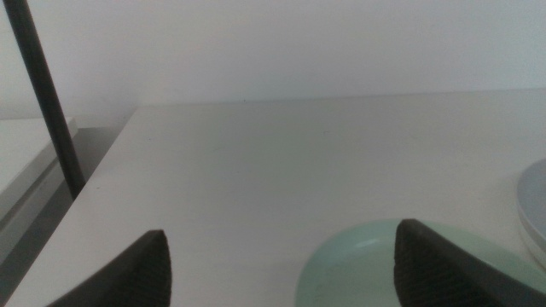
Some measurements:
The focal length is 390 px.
- Wrist-cam up/down from the gripper axis toward the green dish at (354, 271): Down
- fingers to the green dish at (354, 271) forward along the approach axis: 15.7 centimetres
- L/R offset from the fingertips to the green dish at (354, 271): Right 6.2 centimetres
- the dark vertical post at (48, 94) left or right of hand: Left
